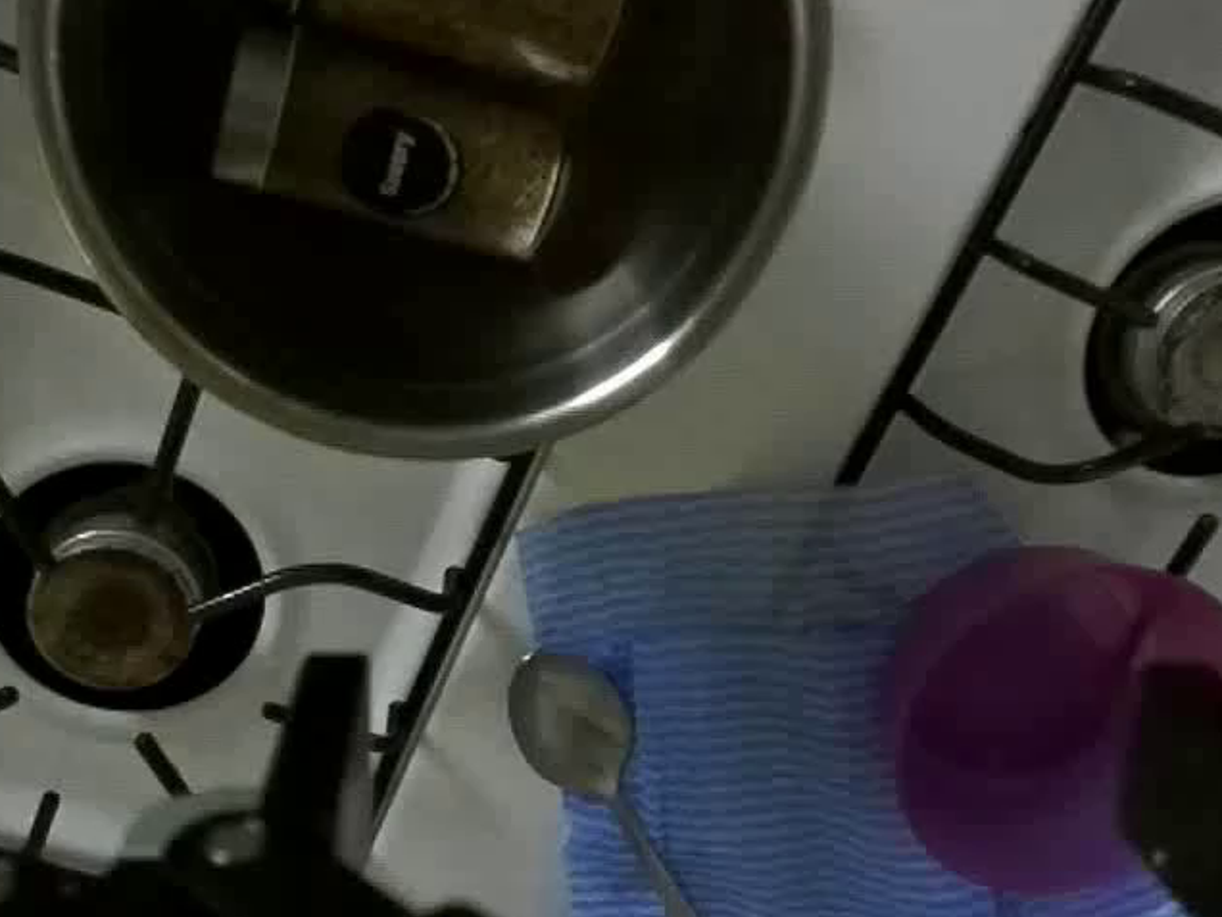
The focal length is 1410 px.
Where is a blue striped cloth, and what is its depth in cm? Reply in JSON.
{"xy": [734, 598], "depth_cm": 48.9}
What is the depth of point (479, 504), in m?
0.491
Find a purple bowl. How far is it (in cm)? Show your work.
Pixel: (1042, 627)
Endpoints: (946, 865), (1133, 567)
Size in the image = √((1133 - 946)² + (865 - 567)²) = 352 px
Real size ≈ 11.7 cm
Depth = focal length · real size / size in the image = 1410 · 11.7 / 352 = 46.9 cm
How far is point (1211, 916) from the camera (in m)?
0.140
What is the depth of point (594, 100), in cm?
39.5
